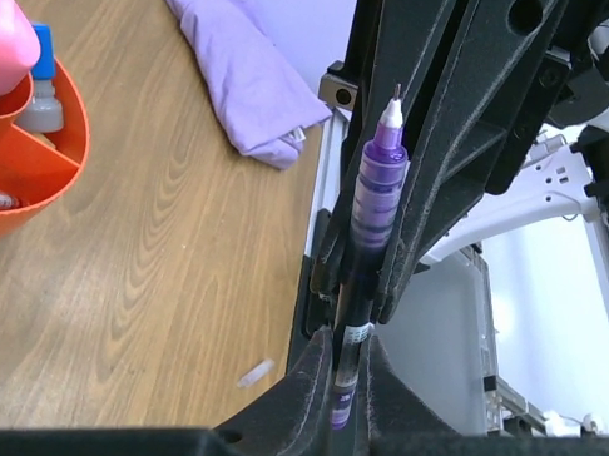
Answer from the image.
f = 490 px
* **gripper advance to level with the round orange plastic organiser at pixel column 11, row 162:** 17.5 cm.
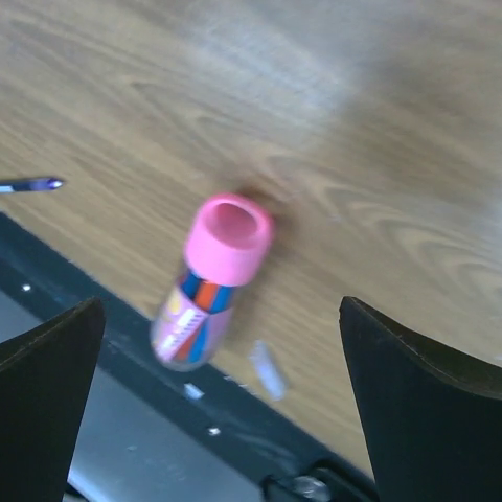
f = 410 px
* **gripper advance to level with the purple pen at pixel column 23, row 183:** 17.7 cm.
